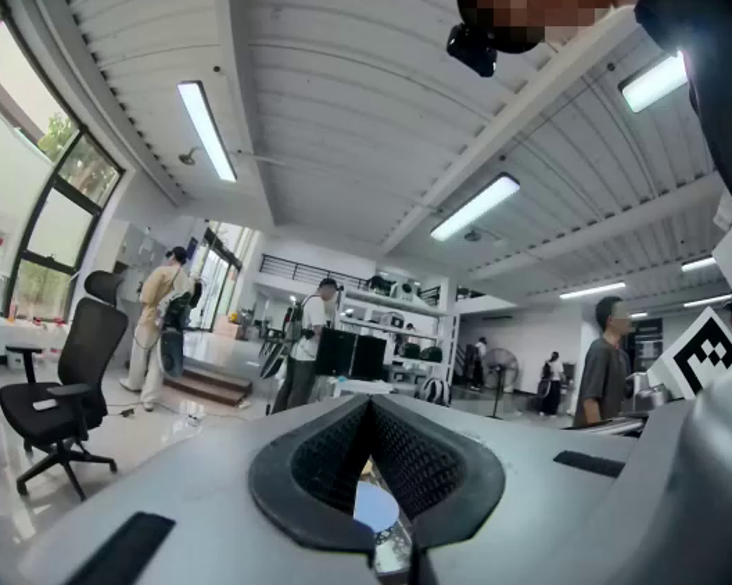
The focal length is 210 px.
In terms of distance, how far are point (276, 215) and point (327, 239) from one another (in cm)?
93.2

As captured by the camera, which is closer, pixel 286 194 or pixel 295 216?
pixel 286 194

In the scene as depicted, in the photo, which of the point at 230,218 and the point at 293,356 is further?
the point at 230,218

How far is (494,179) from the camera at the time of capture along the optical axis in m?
1.406

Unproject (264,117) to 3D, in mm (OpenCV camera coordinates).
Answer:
(-929, -1604, 1468)

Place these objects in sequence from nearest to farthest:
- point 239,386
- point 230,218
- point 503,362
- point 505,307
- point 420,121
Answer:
point 420,121, point 239,386, point 230,218, point 503,362, point 505,307

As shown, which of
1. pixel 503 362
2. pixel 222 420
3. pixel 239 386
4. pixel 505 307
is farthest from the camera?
pixel 505 307

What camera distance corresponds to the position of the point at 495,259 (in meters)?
3.290

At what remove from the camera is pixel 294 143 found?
1785 mm

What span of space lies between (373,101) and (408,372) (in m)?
3.317

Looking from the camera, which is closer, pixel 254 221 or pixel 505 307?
pixel 254 221

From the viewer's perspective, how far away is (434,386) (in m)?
2.487

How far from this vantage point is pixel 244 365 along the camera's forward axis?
334.0 centimetres

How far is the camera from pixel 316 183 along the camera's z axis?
2.360 m

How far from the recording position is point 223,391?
2289 mm

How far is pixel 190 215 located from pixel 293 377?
3.345 metres

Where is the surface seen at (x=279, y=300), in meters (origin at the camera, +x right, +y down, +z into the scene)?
(-2.831, 0.251, 6.557)

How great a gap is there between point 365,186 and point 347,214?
2.239 feet

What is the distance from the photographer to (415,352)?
321.8 cm

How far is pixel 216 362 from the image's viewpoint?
9.882 ft

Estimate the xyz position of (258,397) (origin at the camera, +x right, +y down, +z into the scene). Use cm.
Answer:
(-155.3, 151.9, 265.7)

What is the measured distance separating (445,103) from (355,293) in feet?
7.863

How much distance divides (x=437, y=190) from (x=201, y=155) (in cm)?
284.3
